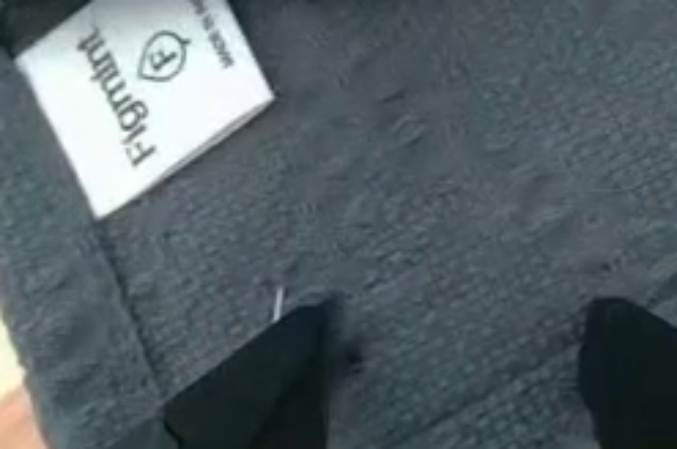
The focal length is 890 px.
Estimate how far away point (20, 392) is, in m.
0.123
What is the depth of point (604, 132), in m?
0.114
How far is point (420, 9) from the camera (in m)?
0.119
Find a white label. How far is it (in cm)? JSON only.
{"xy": [143, 94], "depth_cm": 12.1}
